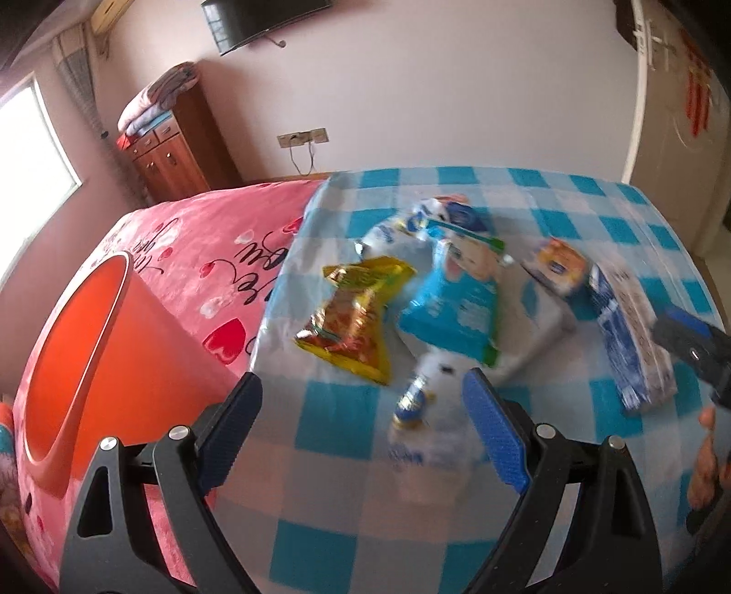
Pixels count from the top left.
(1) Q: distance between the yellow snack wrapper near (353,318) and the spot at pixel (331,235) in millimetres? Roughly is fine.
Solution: Around 142 mm, point to point.
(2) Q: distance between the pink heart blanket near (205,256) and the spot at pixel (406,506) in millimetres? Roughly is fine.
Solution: Around 611 mm, point to point.
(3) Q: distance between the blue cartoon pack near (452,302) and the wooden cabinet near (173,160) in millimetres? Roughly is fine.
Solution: Around 2122 mm, point to point.
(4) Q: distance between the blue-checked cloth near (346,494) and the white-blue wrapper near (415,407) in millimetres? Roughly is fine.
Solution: Around 78 mm, point to point.
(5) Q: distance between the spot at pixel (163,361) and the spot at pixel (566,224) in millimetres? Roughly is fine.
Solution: Around 427 mm, point to point.
